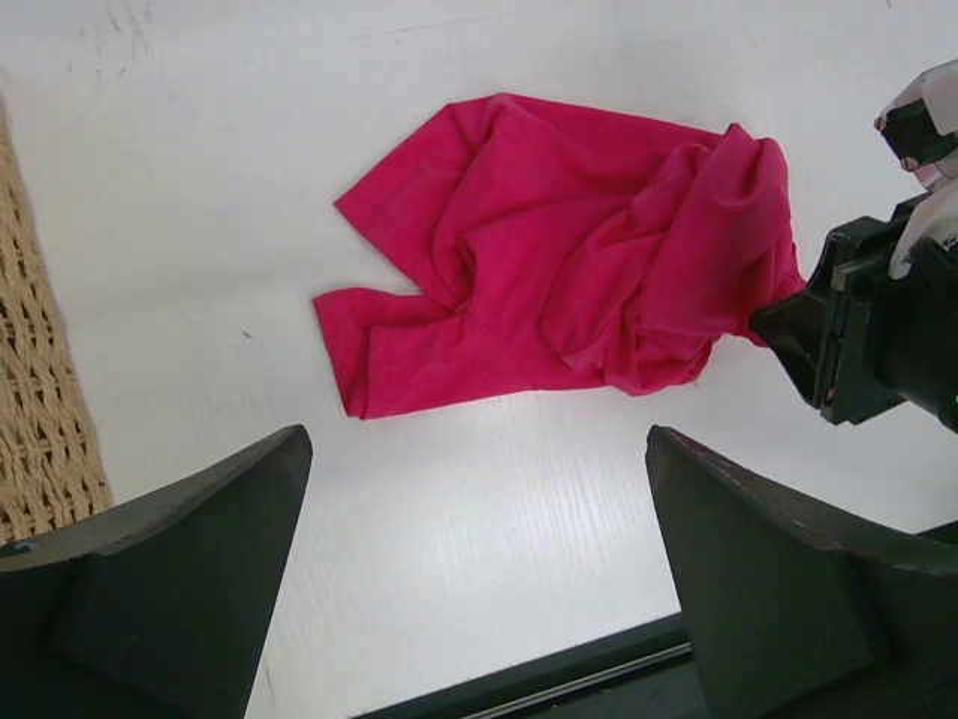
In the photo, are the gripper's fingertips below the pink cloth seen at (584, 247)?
Yep.
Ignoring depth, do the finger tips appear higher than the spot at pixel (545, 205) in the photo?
Nope.
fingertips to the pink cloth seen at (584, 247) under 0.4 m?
Yep.
